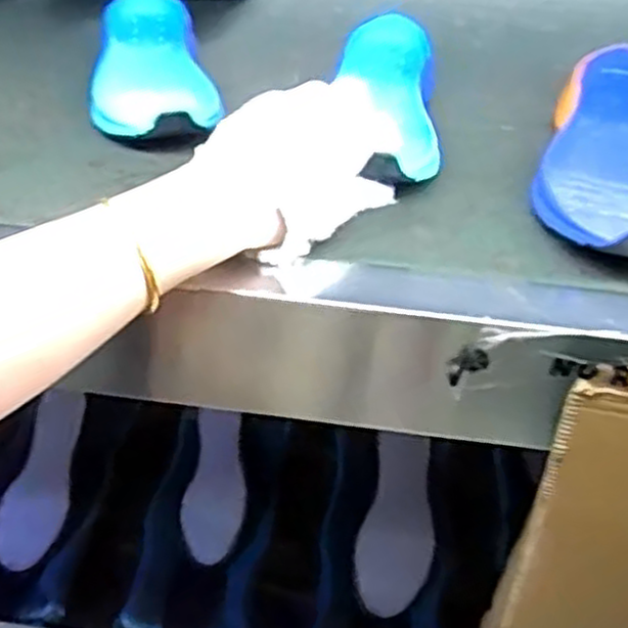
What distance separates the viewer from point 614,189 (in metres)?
0.515

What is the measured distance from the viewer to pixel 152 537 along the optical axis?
0.849 meters

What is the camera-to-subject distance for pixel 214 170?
0.430 m

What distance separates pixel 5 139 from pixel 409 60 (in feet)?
1.038

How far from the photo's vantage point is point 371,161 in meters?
0.488

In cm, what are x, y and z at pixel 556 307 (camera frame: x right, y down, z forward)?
(13.1, -0.3, 43.8)

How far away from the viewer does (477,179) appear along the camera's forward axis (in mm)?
561

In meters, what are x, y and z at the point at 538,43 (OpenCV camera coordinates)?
(0.208, -0.250, 0.760)

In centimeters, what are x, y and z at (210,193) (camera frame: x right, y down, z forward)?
(-5.5, -6.3, 42.1)

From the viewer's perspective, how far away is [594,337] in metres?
0.425

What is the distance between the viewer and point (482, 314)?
1.409 feet

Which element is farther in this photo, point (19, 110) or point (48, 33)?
point (48, 33)

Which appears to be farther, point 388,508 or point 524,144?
point 388,508

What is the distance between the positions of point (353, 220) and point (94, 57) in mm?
286

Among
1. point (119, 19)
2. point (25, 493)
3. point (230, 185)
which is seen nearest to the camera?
point (230, 185)

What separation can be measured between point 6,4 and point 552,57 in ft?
1.726

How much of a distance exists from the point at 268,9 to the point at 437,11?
16.7 cm

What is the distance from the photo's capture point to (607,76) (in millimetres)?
615

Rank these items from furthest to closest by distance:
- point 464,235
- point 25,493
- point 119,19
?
point 25,493 → point 119,19 → point 464,235

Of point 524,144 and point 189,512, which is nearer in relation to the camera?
point 524,144

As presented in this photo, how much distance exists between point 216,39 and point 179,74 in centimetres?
15.7

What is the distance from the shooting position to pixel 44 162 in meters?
0.552

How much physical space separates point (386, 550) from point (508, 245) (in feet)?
1.429
